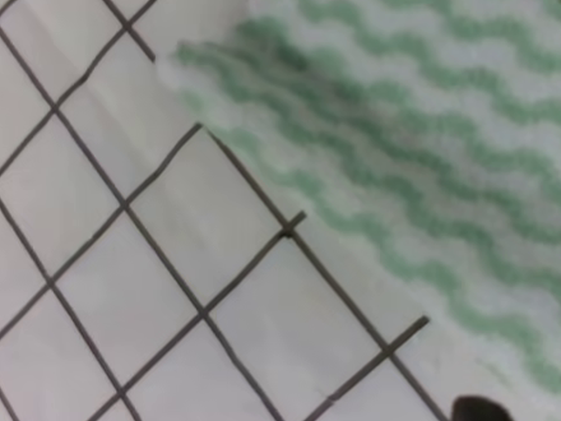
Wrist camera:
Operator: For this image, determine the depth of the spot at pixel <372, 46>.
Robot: Approx. 22.7 cm
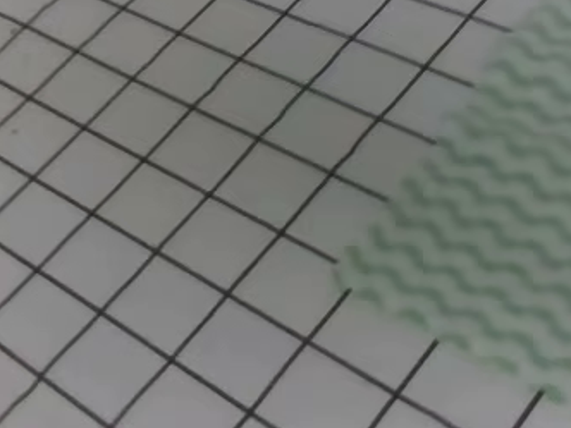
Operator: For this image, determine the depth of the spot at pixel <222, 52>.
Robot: Approx. 55.5 cm
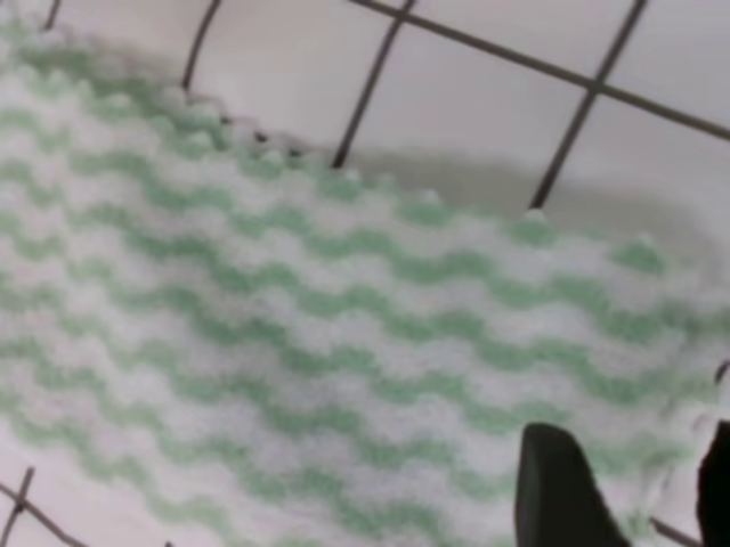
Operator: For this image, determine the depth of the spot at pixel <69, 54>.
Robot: Approx. 19.6 cm
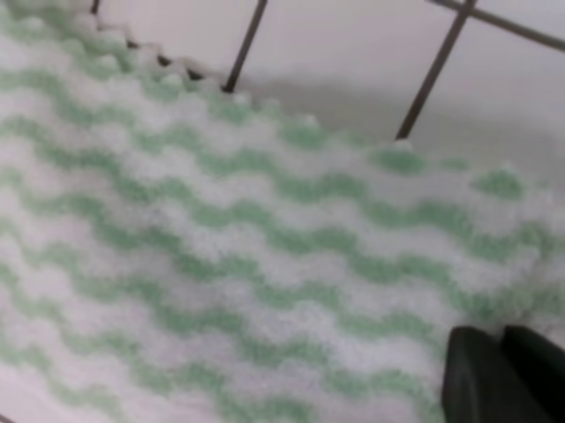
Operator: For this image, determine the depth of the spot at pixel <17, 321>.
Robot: Approx. 15.4 cm
